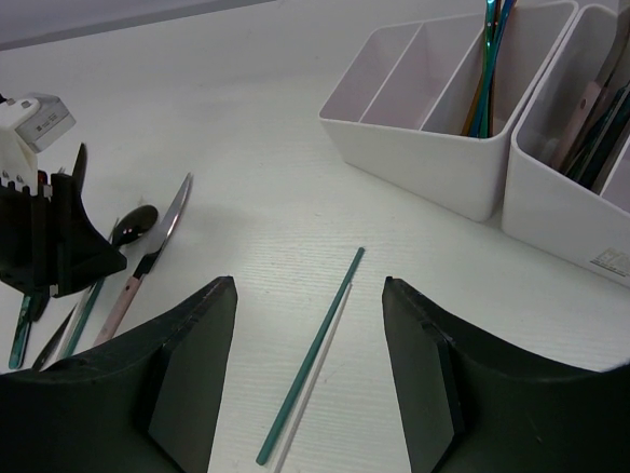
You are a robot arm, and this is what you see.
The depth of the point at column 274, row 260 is 0.381 m.
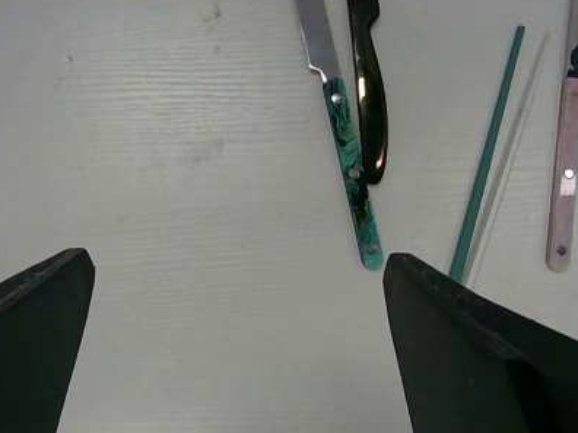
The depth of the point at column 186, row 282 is 0.341 m.
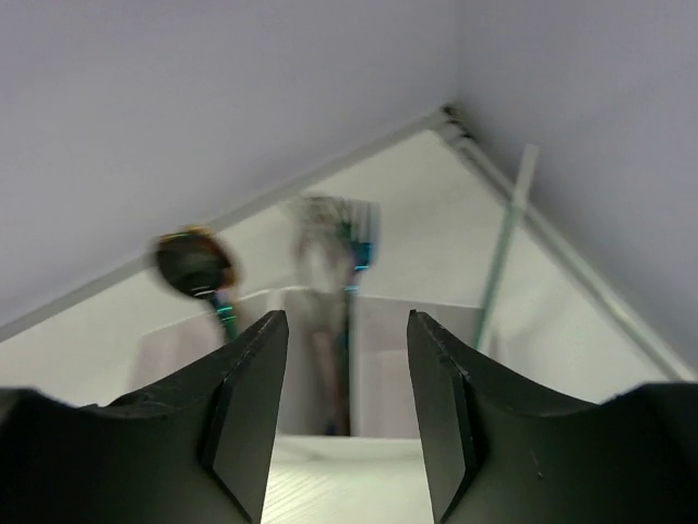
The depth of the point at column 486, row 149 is 0.509 m.
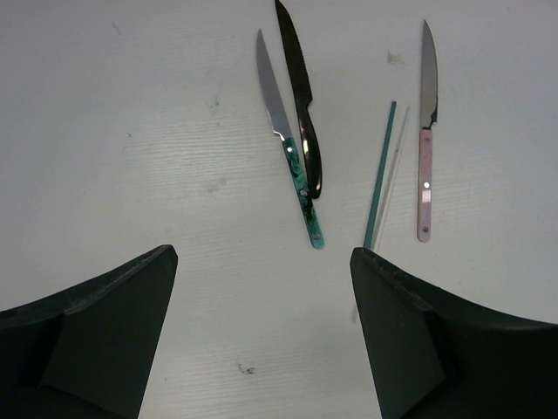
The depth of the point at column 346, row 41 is 0.357 m.
